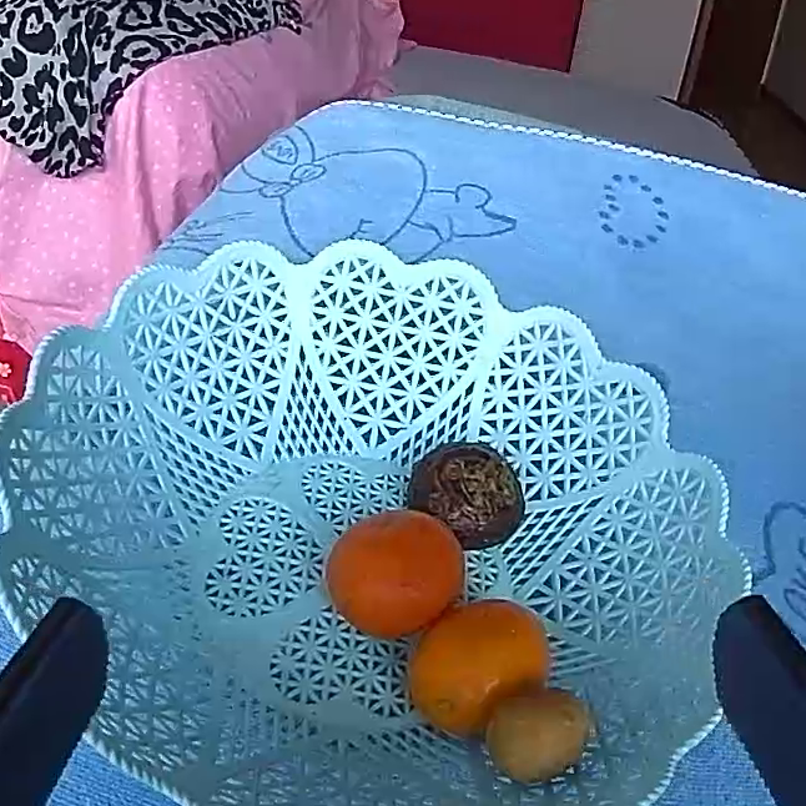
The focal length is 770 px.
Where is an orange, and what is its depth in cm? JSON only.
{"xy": [484, 654], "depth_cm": 19.4}
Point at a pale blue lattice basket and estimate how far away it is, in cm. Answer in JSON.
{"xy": [186, 457], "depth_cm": 25.2}
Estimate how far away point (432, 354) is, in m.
0.292
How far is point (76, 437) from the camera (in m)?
0.216
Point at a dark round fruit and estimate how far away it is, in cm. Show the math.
Pixel: (463, 484)
Edges: (424, 456), (517, 527)
Size in pixels = √((517 − 424)² + (527 − 456)²) = 117 px
True size ≈ 3.9 cm
Depth = focal length × true size ÷ size in pixels = 770 × 3.9 ÷ 117 = 25.7 cm
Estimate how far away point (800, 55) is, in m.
4.192
